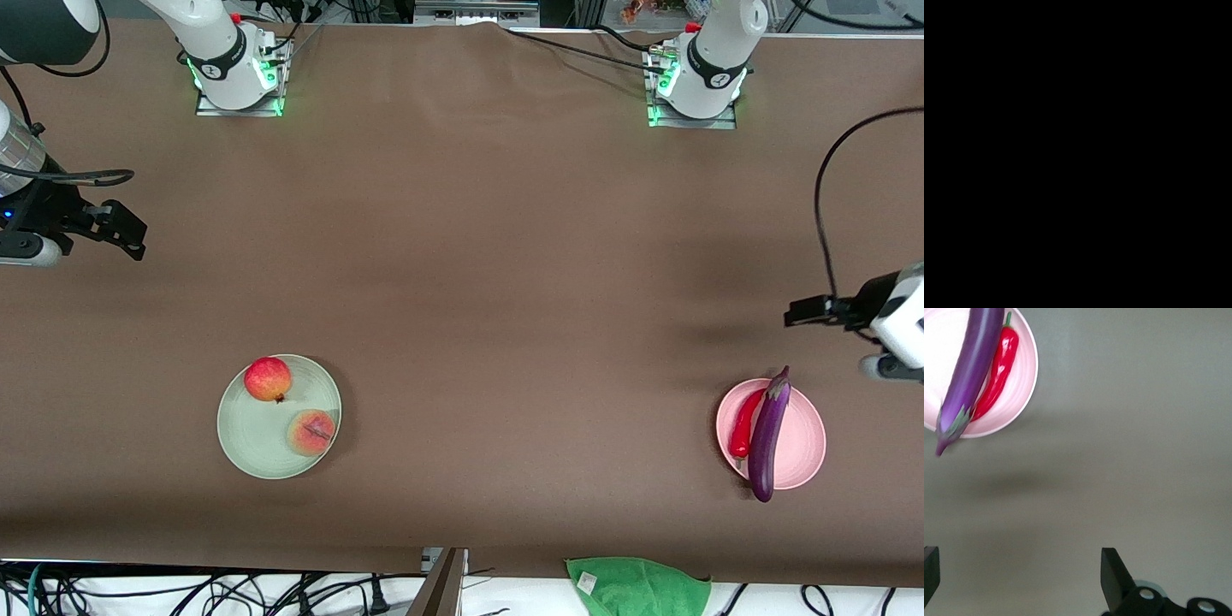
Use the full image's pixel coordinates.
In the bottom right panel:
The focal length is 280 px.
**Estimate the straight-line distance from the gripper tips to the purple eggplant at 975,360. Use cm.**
24.2

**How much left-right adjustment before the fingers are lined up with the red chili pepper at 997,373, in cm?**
4.6 left

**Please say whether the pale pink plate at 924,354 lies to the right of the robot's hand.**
no

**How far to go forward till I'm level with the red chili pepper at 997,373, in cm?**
21.7

